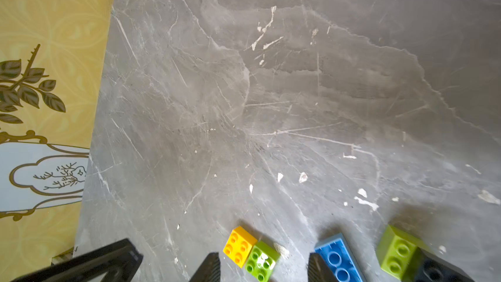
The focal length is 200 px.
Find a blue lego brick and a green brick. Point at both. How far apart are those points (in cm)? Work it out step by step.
Blue lego brick: at (333, 248), depth: about 20.9 cm
Green brick: at (264, 256), depth: about 23.4 cm
Gap in the image plane: about 7.5 cm
Depth gap = 23.4 - 20.9 = 2.5 cm
Distance = sqrt(gap in the image plane^2 + depth gap^2) = sqrt(7.5^2 + 2.5^2) = 7.9 cm
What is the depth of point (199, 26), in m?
0.320
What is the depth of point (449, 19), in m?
0.200
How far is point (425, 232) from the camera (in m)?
0.195
